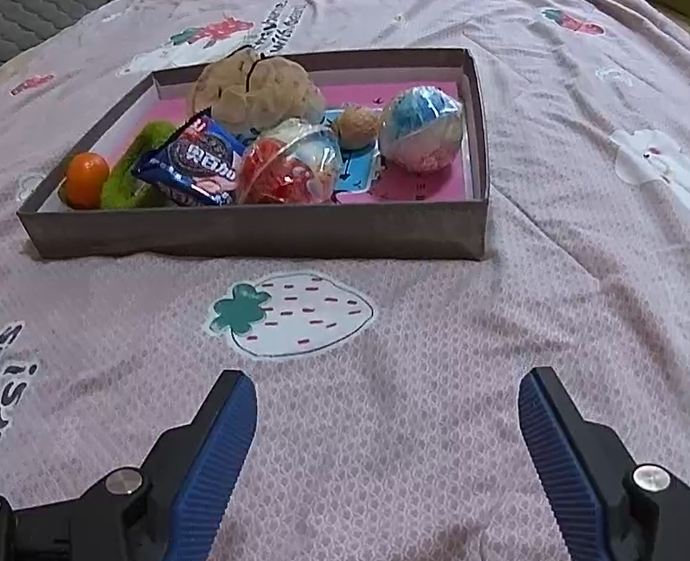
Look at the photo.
Tell me how far into the scene the point at [396, 14] sits, measured from the camera. In m, please. Leave out the unit.
Answer:
0.558
How far is the point at [536, 440] from where the picture was taken? In m, please. Leave out the unit.
Answer:
0.102
distance camera the point at [524, 468]
In m, please. Leave out the unit.
Answer:
0.163
How far away from the viewer does the point at [82, 96] sit? In m, please. Leave out the unit.
Answer:
0.496
Which is nearer to the camera, would you say: the point at [158, 123] or the point at [102, 38]?
Answer:
point at [158, 123]
Along the viewing direction, how far away is the point at [437, 294]? In m, please. Leave out the unit.
Answer:
0.235
